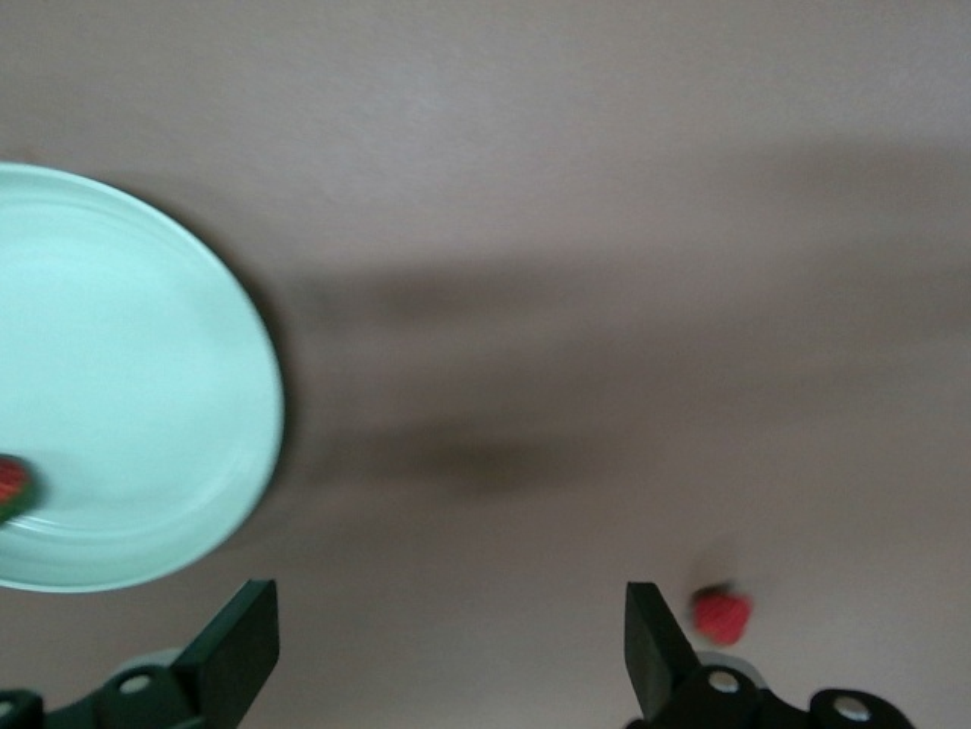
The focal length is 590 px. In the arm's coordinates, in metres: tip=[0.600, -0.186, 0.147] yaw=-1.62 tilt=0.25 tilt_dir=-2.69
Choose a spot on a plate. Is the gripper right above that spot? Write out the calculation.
Plate: at (143, 388)
Spot straight below the gripper: (434, 404)
Offset right in the picture: about -0.140 m
Offset up in the picture: about 0.019 m
Picture right, in the arm's axes = (cos(yaw), sin(yaw)) = (cos(-1.62), sin(-1.62)) = (-0.049, -0.999)
Picture up, in the arm's axes = (-sin(yaw), cos(yaw)) = (0.999, -0.049)
Move = offset right * picture right + offset up * picture up = -0.140 * (-0.049, -0.999) + 0.019 * (0.999, -0.049) = (0.026, 0.139) m
Target = tip + move = (0.600, -0.186) + (0.026, 0.139) = (0.626, -0.047) m
Length of the move = sqrt(0.026^2 + 0.139^2) = 0.141 m
Lined up (within 0.02 m)? 0.141 >= 0.02, so no
